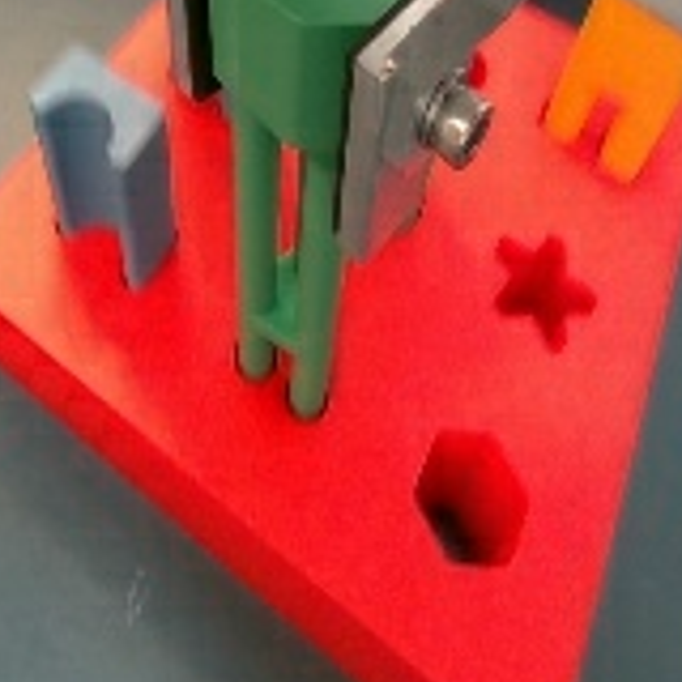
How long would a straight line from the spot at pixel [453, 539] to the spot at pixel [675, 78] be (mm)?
149 mm
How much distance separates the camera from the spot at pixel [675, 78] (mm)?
248 mm
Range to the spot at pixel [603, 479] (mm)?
227 mm
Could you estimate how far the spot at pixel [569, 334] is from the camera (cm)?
24.7 cm
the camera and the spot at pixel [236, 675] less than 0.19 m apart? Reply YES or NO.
NO
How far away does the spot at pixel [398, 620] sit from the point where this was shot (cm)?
20.0 cm
